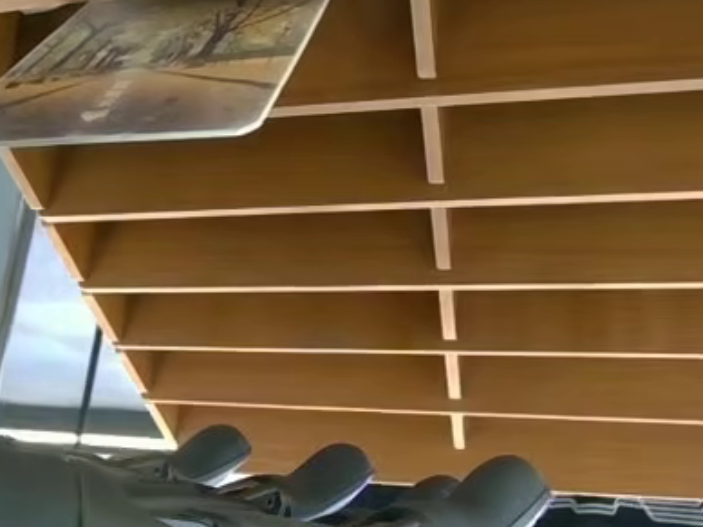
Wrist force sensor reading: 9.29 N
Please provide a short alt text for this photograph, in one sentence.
A robotic hand reaches towards an empty wooden shelving unit, with a picture-printed card at the upper left.
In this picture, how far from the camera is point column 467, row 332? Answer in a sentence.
In this image, the depth of point column 467, row 332 is roughly 201 mm.
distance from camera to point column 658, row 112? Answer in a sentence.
From the lens, point column 658, row 112 is about 163 mm away.
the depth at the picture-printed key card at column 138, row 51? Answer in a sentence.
The distance from the camera to the picture-printed key card at column 138, row 51 comes out to 133 mm.
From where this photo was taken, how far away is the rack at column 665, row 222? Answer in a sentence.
Along the camera's viewing axis, the rack at column 665, row 222 is 178 mm out.
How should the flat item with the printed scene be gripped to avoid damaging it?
Gently, by its edges.
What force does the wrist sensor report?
9.29 N
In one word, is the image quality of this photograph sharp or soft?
Soft
